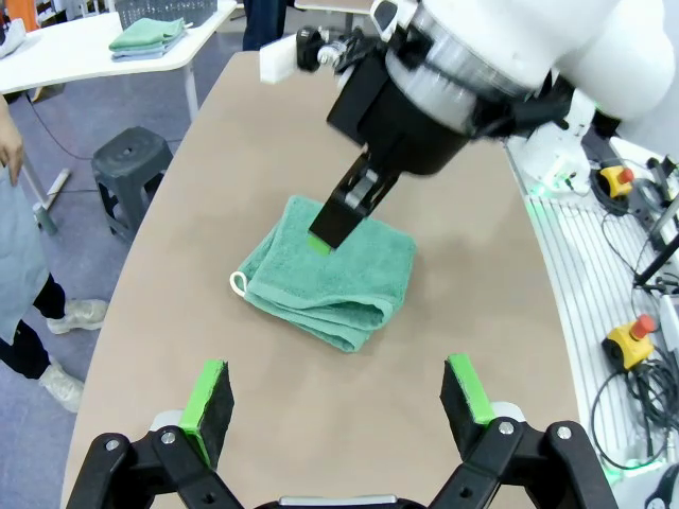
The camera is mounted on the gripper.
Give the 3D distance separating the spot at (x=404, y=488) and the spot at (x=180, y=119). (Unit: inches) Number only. 88.9
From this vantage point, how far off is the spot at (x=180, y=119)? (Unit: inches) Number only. 80.7
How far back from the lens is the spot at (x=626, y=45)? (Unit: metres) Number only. 0.140
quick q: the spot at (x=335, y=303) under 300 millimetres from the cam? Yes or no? no
